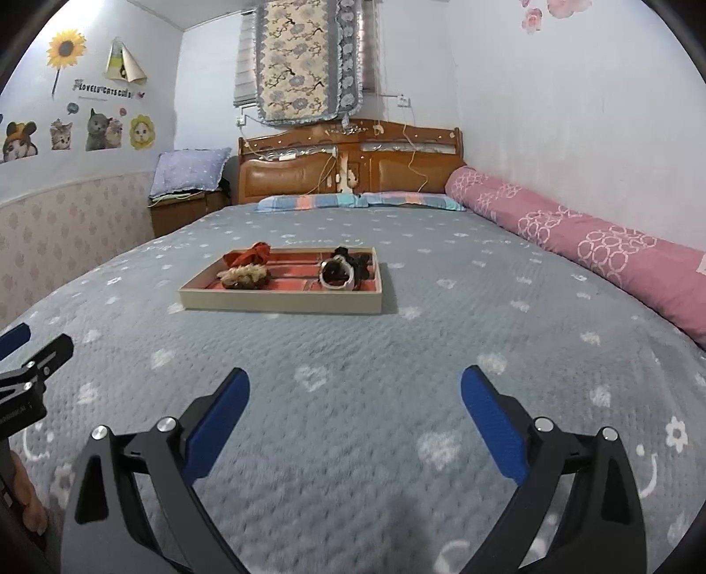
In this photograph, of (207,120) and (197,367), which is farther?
(207,120)

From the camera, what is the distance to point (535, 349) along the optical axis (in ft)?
0.924

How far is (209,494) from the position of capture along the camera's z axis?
12.9 centimetres

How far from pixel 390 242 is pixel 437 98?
181.3 cm

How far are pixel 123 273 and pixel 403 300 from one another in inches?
29.70

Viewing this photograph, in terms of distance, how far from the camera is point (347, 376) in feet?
0.883

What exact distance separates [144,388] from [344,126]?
200.3 centimetres

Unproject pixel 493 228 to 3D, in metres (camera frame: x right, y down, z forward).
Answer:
(0.610, -0.268, 1.058)

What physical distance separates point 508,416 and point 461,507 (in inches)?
4.58

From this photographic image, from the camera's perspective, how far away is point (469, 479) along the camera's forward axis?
14.5 centimetres

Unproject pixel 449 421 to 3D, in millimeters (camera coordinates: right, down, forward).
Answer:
(82, 113, 203)

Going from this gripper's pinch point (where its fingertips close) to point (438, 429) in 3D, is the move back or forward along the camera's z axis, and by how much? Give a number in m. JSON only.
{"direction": "forward", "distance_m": 0.068}

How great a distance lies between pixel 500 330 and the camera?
0.332m

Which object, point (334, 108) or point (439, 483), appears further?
point (334, 108)

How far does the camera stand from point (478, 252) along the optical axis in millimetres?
674

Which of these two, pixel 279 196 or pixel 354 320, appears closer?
pixel 354 320

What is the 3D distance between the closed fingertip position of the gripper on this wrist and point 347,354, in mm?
179

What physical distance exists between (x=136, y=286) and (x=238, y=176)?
1768 mm

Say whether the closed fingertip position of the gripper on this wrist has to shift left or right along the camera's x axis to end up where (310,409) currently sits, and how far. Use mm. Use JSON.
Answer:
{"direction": "left", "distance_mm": 40}

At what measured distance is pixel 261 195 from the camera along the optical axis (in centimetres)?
188.8

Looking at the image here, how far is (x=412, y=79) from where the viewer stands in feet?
5.556

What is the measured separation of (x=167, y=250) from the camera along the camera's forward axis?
2.547ft

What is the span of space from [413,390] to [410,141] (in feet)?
6.859

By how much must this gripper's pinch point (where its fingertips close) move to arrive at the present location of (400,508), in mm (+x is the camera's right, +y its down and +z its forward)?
(29, 105, 4)

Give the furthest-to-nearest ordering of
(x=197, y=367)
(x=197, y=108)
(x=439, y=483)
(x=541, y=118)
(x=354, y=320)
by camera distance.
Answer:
(x=197, y=108) → (x=541, y=118) → (x=354, y=320) → (x=197, y=367) → (x=439, y=483)

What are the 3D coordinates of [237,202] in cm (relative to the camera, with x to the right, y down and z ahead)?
(-93.6, -69.7, 196.6)

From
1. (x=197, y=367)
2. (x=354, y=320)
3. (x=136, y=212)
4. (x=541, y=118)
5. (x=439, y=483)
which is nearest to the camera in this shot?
(x=439, y=483)
